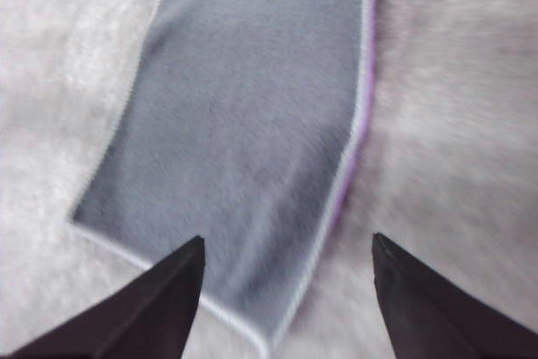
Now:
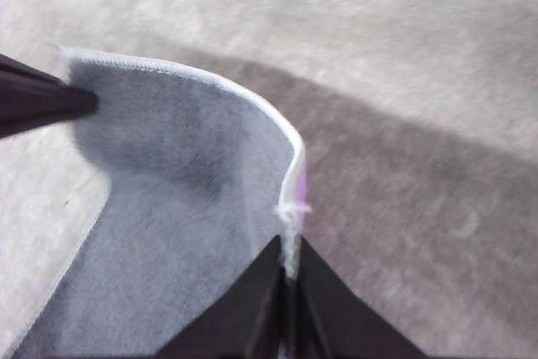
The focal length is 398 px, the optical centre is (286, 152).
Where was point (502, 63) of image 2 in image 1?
out of view
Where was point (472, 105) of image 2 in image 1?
out of view
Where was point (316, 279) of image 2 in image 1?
on the gripper
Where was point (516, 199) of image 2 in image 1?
out of view
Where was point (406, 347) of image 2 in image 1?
on the gripper
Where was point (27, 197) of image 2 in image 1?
[73, 115]
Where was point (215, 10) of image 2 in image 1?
out of view
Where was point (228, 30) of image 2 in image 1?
out of view
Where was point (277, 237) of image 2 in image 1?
on the gripper
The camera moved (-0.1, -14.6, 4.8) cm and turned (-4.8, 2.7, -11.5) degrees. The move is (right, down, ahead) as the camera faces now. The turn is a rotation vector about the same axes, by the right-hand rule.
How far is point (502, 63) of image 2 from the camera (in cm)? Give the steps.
In image 1: out of view, so can't triangulate
Estimated depth ≈ 18.6 cm
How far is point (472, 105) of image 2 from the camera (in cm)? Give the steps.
In image 1: out of view, so can't triangulate
Estimated depth ≈ 18.7 cm
